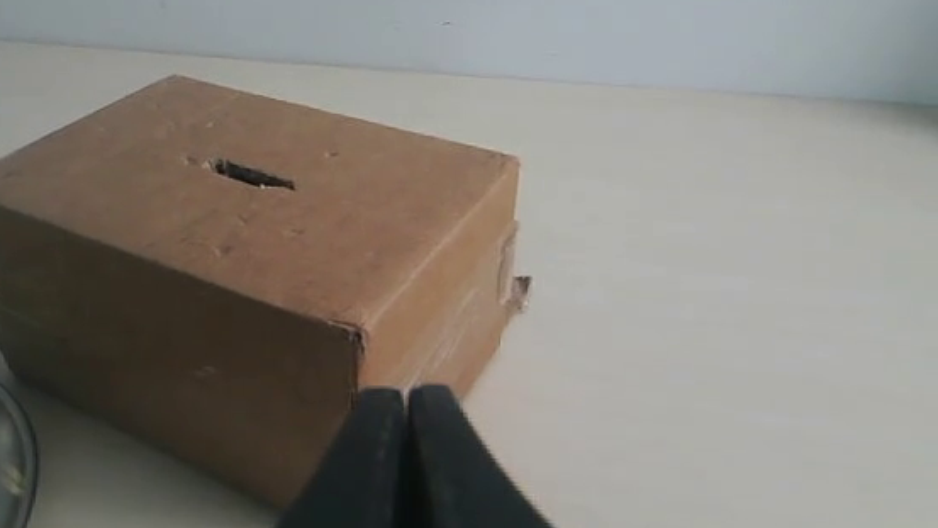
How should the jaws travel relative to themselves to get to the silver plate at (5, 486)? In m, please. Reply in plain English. It needs 0.152 m to the left, 0.142 m down and 0.176 m forward.
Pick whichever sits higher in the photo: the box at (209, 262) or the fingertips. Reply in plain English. In the photo, the box at (209, 262) appears higher than the fingertips.
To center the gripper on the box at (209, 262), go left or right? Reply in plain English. left
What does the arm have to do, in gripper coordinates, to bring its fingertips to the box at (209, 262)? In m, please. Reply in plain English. The hand-frame displacement from the fingertips to the box at (209, 262) is 0.063 m to the left, 0.042 m down and 0.164 m forward.
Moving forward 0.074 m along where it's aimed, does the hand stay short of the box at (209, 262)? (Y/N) Y
